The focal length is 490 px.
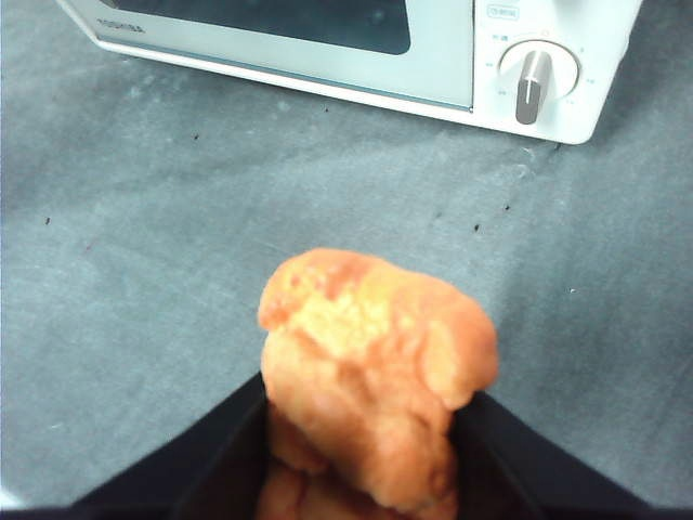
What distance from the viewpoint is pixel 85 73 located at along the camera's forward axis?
409mm

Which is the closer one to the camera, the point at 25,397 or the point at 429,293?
the point at 429,293

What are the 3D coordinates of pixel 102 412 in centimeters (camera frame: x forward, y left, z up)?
(29.5, 15.2, -9.2)

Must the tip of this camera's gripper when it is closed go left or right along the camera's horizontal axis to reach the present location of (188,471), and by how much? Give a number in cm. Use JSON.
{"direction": "left", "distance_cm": 2.6}

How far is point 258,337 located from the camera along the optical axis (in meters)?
0.294

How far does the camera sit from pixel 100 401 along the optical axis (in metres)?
0.298

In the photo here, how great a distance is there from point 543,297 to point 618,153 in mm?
102

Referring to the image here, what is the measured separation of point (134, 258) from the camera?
1.087 feet

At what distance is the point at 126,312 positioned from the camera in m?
0.317

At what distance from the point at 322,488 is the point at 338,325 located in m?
0.031

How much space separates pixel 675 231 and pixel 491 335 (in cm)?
22.7

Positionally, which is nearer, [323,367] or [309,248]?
[323,367]

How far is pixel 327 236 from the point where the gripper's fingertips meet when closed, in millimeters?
193

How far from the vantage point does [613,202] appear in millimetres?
282

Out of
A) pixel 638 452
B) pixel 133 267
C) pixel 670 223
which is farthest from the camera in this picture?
pixel 133 267

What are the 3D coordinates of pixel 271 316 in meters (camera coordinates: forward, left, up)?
(0.102, 0.018, -0.012)

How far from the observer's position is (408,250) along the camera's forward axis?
296 mm

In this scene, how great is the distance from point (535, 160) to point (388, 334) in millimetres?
246

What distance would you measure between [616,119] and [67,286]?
1.220 ft

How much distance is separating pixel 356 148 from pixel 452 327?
0.252 m

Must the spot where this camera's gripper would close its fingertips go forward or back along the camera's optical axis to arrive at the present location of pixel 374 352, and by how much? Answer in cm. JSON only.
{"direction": "back", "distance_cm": 3.2}

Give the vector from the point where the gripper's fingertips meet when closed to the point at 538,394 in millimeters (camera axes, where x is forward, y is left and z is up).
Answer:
(129, -93, -41)

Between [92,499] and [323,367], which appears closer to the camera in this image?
[92,499]

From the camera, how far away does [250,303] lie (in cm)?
30.3

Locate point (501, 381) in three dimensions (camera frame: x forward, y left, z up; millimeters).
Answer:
(258, -77, -65)

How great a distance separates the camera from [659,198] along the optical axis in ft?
0.912

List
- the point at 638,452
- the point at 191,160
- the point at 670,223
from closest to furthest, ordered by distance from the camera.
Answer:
the point at 638,452
the point at 670,223
the point at 191,160
